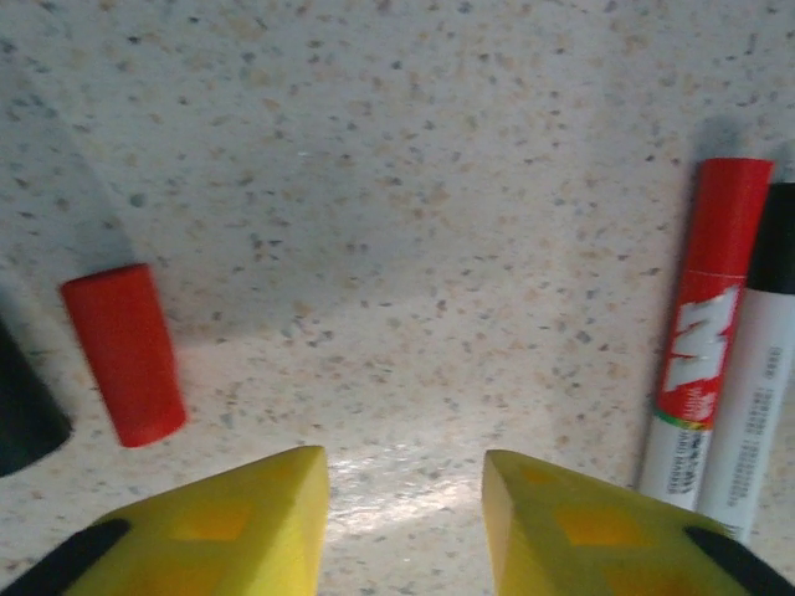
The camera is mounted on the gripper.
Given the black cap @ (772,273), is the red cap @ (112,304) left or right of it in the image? Left.
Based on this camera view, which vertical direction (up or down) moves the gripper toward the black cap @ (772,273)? Up.
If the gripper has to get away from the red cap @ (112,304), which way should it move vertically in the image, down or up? Down.
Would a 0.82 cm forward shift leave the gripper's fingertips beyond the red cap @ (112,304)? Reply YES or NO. NO.
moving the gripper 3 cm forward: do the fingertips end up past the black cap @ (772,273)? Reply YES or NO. NO.
